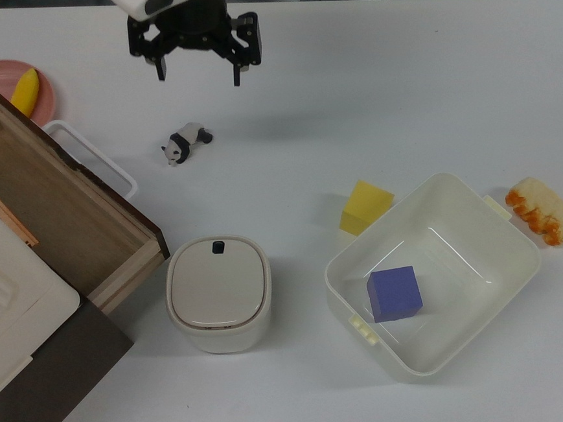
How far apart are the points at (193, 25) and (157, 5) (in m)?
0.065
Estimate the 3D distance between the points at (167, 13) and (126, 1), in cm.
7.3
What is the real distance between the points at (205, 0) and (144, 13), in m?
0.071
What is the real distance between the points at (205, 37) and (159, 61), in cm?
8.3
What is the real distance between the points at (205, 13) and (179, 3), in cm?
2.8
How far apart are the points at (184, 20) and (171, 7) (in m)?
0.019
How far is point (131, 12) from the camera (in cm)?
52.3
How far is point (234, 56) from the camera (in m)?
0.675
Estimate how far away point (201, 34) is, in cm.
63.8
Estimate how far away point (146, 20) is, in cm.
63.3
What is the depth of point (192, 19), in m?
0.589
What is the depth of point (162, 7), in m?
0.540
